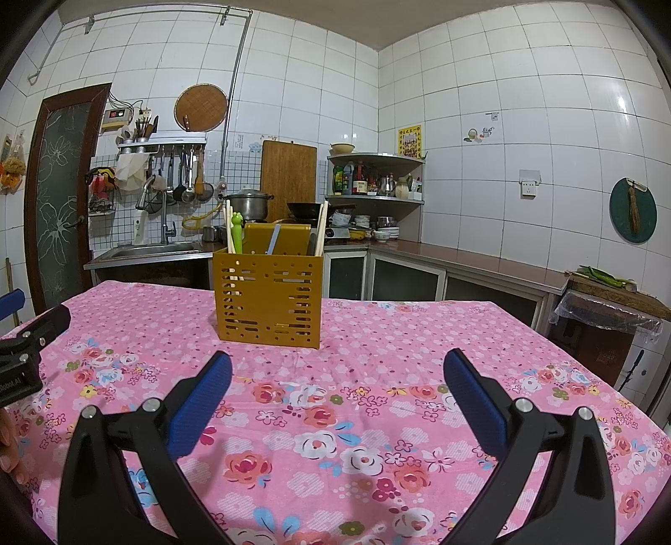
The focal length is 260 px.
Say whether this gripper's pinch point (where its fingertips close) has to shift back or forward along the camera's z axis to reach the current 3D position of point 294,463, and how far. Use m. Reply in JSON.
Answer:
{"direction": "forward", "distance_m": 0.035}

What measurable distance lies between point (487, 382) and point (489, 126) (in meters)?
1.84

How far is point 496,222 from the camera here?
1381mm

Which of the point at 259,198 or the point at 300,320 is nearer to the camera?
the point at 300,320

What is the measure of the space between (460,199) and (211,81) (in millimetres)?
1920

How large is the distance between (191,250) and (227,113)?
102.9cm

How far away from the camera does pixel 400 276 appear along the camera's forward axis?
1376mm

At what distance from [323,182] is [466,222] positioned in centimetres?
111.1

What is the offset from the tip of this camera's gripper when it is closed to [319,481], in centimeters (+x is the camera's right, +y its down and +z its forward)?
(-1.4, 11.8, 2.0)

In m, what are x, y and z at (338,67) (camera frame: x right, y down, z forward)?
(0.014, -1.833, 1.735)

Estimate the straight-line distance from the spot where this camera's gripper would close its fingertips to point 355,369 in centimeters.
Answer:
19.3

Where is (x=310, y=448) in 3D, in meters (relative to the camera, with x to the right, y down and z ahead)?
(-0.022, 0.146, 0.182)

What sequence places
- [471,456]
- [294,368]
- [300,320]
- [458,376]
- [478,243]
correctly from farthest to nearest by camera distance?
1. [478,243]
2. [300,320]
3. [294,368]
4. [471,456]
5. [458,376]

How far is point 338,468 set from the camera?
16.2 cm

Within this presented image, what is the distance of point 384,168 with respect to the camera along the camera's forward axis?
1.91 metres

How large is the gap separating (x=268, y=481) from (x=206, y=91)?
76.40 inches

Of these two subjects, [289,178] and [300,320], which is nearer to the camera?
[300,320]

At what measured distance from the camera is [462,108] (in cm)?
139.8

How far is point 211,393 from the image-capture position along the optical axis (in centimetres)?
8.3

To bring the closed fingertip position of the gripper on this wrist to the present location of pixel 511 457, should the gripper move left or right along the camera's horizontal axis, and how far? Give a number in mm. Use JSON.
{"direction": "right", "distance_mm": 43}

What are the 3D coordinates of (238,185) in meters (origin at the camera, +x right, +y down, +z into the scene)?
(-0.658, -0.600, 1.572)

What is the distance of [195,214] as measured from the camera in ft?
4.71

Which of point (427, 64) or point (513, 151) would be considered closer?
point (513, 151)

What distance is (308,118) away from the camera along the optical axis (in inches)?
68.13

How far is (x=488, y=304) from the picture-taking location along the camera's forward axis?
21.62 inches

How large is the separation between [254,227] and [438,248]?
1.40m

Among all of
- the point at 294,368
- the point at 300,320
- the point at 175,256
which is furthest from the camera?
the point at 175,256
